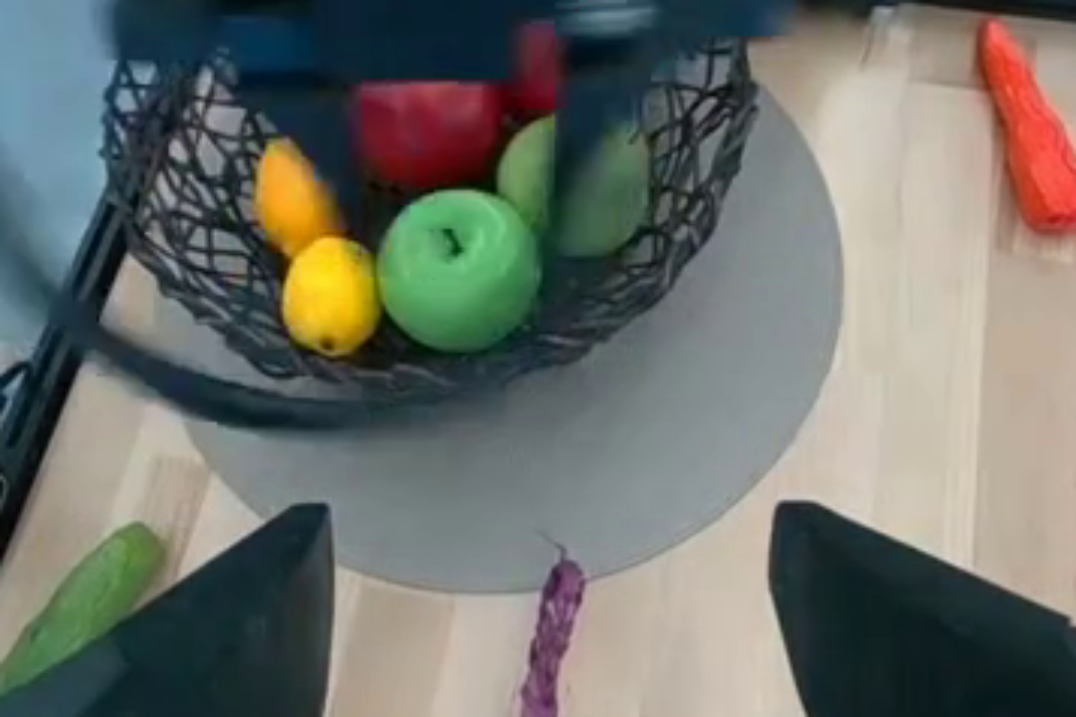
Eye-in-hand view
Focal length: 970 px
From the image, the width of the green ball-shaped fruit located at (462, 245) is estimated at 7.9 centimetres.
